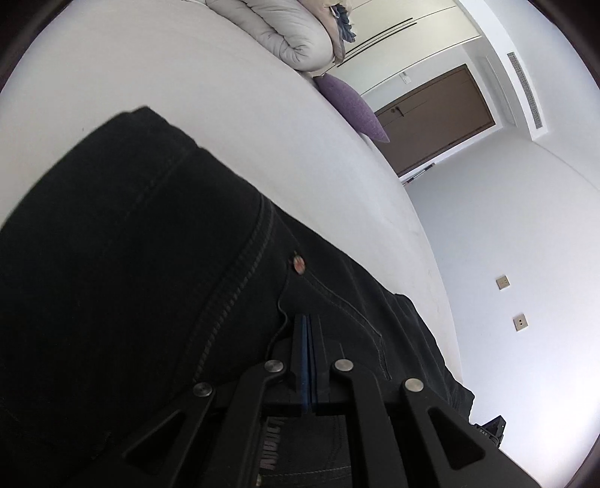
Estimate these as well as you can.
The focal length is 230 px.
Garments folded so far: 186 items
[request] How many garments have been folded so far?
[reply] So far, 186 items have been folded.
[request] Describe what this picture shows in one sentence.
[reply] A dark gripper is held over a black denim garment lying on a white bed, with a purple pillow, pale bedding, white cabinets and a brown door in the background.
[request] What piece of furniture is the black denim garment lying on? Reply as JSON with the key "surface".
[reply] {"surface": "bed"}
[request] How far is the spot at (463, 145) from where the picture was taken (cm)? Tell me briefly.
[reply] Close to 223 cm.
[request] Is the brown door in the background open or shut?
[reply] Shut
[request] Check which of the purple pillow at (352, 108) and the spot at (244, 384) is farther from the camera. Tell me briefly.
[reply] I'd go with the purple pillow at (352, 108).
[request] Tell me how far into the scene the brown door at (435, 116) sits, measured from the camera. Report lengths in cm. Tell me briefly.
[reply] 211 cm.
